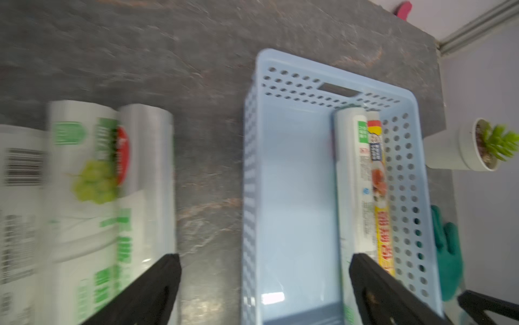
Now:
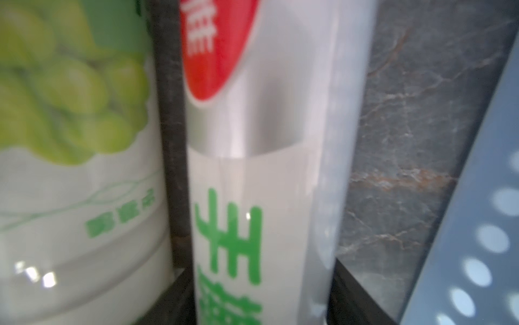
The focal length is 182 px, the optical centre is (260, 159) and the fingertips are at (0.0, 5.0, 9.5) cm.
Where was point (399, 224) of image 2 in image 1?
[228, 222]
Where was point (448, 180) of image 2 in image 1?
[241, 201]
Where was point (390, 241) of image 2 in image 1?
[227, 231]
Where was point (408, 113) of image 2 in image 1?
[219, 179]
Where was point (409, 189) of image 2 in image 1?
[228, 206]
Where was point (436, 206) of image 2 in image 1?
[240, 212]
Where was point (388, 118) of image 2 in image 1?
[212, 182]
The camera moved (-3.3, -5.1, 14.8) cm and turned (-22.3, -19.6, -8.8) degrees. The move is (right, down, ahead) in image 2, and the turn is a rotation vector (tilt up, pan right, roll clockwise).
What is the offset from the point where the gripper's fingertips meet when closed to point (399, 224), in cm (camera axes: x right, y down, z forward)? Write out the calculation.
In image 1: (228, 222)
Lens distortion: small
Corrected for the turn = (228, 222) rotated by (22.3, 19.6, 8.8) degrees = (288, 148)
Shift in x = 288 - 399 = -111 px
Pixels from centre = 288 - 260 = 28 px
Depth = (focal length * move right - pixels from centre * move ahead) / shift = (182 * (-3.3) - 28 * 14.8) / (-111) = (-600.6 - 414.4) / (-111) = -1015 / (-111) = 9.1 cm
Right of the camera: about 6.9 cm
Down from the camera: about 3.0 cm
From the fingertips = (right, down, depth) - fingertips = (6.9, 3.0, 9.1) - (0.0, 5.0, 9.5) = (6.9, -2.0, -0.4) cm
Between the fingers? no
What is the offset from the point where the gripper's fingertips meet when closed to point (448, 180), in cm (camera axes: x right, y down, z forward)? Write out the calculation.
In image 1: (241, 201)
Lens distortion: small
Corrected for the turn = (241, 201) rotated by (22.3, 19.6, 8.8) degrees = (304, 130)
Shift in x = 304 - 448 = -144 px
Pixels from centre = 304 - 260 = 44 px
Depth = (focal length * move right - pixels from centre * move ahead) / shift = (182 * (-3.3) - 44 * 14.8) / (-144) = (-600.6 - 651.2) / (-144) = -1251.8 / (-144) = 8.7 cm
Right of the camera = (x - centre x) * depth / focal length = (448 - 260) * 8.7 / 182 = 9.0 cm
Down from the camera = (y - centre y) * depth / focal length = (180 - 159) * 8.7 / 182 = 1.0 cm
From the fingertips = (right, down, depth) - fingertips = (9.0, 1.0, 8.7) - (0.0, 5.0, 9.5) = (9.0, -4.0, -0.8) cm
Between the fingers? no
